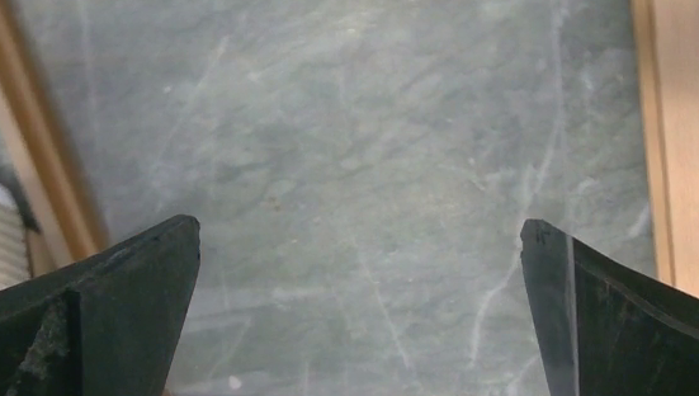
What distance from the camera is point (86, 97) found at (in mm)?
298

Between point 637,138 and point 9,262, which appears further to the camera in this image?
point 9,262

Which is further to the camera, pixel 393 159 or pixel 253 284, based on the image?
pixel 253 284

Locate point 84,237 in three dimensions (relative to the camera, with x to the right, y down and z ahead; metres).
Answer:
(-0.154, 0.023, 0.331)

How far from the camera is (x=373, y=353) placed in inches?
11.66

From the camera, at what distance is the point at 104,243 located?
0.339 metres

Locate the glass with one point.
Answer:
[358,227]

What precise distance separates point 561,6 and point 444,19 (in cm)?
4.4

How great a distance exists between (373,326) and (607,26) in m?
0.181

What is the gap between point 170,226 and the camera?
0.136 meters

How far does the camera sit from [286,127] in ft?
0.856

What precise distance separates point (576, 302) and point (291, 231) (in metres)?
0.192

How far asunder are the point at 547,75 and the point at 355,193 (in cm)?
10.2

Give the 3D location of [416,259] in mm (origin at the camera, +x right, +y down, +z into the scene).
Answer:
(32, 29, 264)

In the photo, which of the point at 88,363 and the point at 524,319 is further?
the point at 524,319

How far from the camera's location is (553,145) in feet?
0.715

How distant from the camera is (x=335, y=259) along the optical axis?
0.923 feet

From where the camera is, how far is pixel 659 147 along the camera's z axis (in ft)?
0.645
